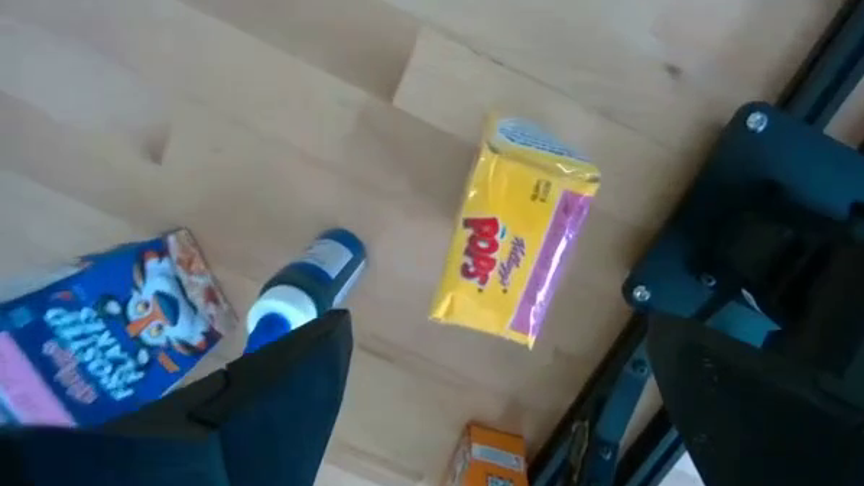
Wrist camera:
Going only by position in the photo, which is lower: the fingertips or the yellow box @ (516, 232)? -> the fingertips
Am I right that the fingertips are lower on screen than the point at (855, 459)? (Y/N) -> N
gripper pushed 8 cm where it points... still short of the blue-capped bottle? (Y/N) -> Y
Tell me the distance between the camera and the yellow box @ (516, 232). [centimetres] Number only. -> 15.4
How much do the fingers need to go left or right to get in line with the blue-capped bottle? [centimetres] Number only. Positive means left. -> 8.3
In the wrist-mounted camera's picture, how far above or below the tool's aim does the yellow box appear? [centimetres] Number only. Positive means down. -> -0.8
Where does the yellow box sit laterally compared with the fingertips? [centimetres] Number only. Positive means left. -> -0.8
